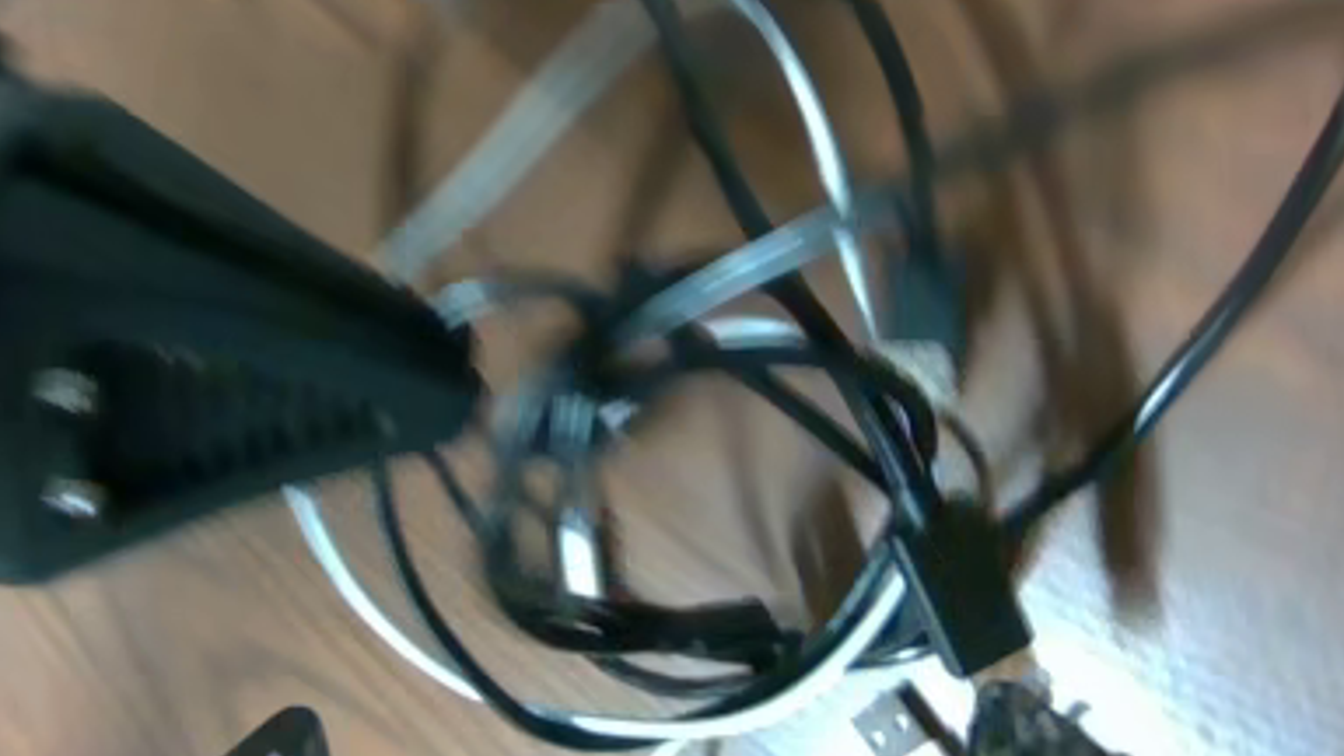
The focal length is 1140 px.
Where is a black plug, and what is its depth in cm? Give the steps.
Location: (960, 600)
Opposite edges: (928, 515), (1000, 659)
Span in pixels = √((1000 - 928)² + (659 - 515)²) = 161 px
Real span ≈ 2.5 cm
Distance from the camera = focal length · real span / span in pixels = 1140 · 2.5 / 161 = 17.7 cm
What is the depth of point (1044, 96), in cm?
21.0
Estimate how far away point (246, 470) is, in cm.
18.4
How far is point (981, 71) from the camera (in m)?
0.217
